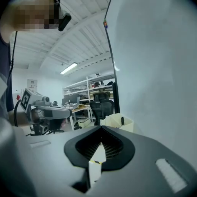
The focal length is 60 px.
What depth does the camera see the bin at (113, 121) at?
(1) 238 cm
(2) 117 cm
(3) 29 cm
(4) 58 cm
-> 3
Tell me which of the spot at (104, 80) and the spot at (128, 112) sits nearer to the lens.
(1) the spot at (128, 112)
(2) the spot at (104, 80)
-> 1
how about the spot at (85, 115), is it farther than 600 cm from the camera
(1) Yes
(2) No
-> 2
How far does the spot at (98, 106) lie from the point of view of this shot?
(1) 16 cm
(2) 110 cm
(3) 58 cm
(4) 30 cm
-> 2
